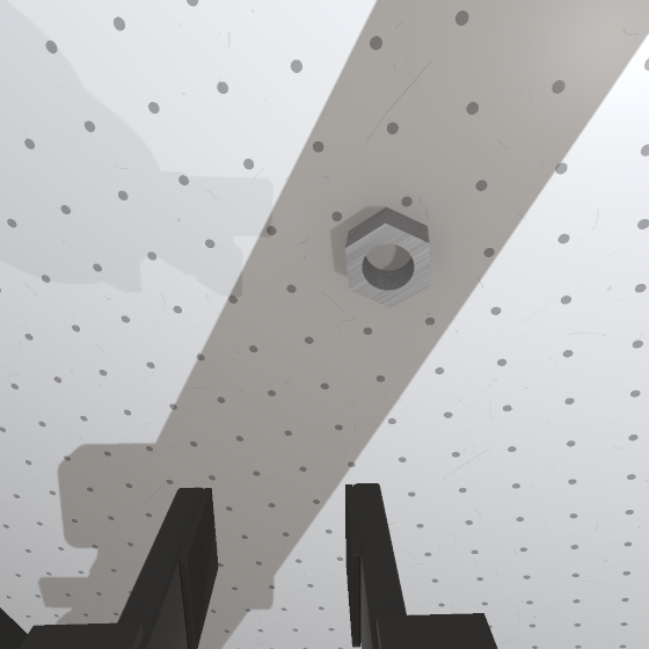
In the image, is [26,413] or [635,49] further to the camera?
[26,413]

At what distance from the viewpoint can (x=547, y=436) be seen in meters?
0.265

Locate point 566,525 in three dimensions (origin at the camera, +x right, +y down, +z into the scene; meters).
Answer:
(0.138, 0.115, 0.299)

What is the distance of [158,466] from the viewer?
314 mm

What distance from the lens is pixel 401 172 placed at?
201mm

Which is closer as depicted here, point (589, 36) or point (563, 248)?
point (589, 36)

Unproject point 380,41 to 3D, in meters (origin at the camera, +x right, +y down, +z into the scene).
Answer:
(0.019, -0.096, 0.178)

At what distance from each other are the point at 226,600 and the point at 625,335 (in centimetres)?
32.7

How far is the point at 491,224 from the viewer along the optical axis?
208mm

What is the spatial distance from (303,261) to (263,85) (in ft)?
0.233

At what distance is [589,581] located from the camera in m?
0.325

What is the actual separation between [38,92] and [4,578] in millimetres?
383

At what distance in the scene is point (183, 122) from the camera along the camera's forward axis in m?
0.201

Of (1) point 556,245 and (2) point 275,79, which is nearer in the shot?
(2) point 275,79

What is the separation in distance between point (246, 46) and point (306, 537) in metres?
0.278

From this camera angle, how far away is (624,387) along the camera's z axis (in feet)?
0.798

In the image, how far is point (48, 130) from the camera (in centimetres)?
20.9
